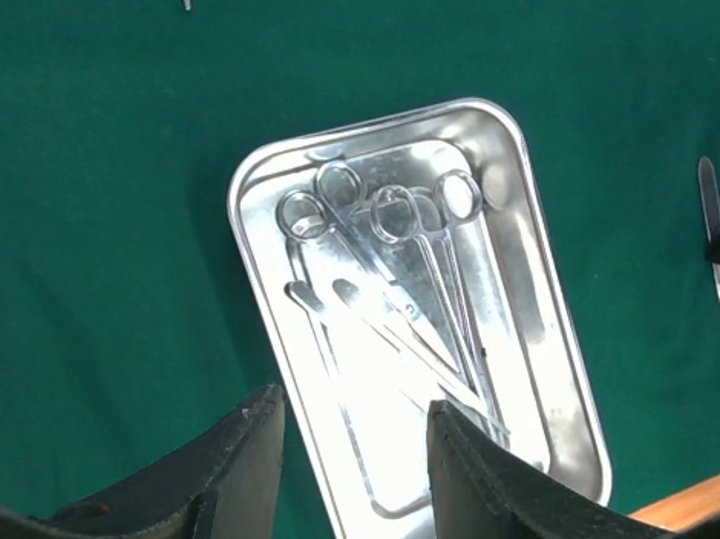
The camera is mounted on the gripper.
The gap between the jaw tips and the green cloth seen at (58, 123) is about 0.22 meters.
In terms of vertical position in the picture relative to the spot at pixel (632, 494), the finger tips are further up.
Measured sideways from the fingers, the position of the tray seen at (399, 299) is 0.02 meters right.
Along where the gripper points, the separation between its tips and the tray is 0.15 meters.
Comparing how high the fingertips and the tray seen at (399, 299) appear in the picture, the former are lower.
